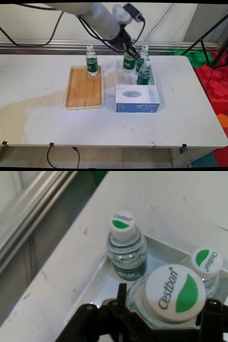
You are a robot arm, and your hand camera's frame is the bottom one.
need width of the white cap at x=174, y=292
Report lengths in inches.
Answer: The white cap at x=174, y=292: about 1.5 inches.
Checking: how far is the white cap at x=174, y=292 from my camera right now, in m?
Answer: 0.136 metres.
